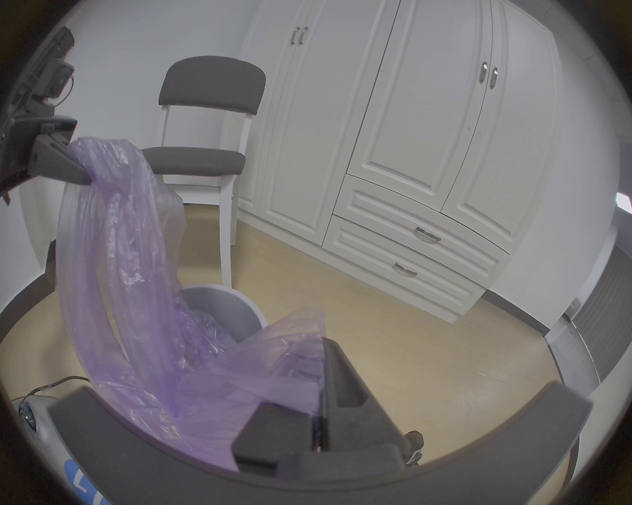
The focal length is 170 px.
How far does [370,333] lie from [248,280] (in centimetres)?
50.6

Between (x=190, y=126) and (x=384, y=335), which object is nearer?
(x=384, y=335)

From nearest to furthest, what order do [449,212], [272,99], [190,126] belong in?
[449,212] < [272,99] < [190,126]

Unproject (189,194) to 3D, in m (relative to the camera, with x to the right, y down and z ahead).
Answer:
(-0.265, -0.123, 0.296)

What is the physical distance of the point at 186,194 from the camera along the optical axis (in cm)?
29.4

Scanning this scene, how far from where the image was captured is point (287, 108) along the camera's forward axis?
612 mm

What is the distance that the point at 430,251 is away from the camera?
610 millimetres

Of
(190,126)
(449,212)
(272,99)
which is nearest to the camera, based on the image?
(449,212)

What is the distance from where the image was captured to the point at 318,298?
2.165ft

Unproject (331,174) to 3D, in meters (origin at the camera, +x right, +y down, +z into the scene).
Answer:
(0.067, -0.326, 0.666)

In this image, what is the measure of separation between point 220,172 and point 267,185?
0.577 m

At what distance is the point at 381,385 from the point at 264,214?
0.917 meters

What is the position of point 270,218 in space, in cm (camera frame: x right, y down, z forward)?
(-24.6, -18.7, 89.8)

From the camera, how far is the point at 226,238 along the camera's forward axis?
380 millimetres

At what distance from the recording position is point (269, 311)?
550mm

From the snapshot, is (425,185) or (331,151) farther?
(331,151)

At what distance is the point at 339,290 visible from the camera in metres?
0.733

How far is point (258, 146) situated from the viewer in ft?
2.447

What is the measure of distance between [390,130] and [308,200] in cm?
44.6

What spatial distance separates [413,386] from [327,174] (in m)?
0.847

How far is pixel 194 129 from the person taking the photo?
28.49 inches

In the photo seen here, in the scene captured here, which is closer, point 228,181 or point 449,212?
point 228,181

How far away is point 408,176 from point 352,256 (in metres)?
0.416
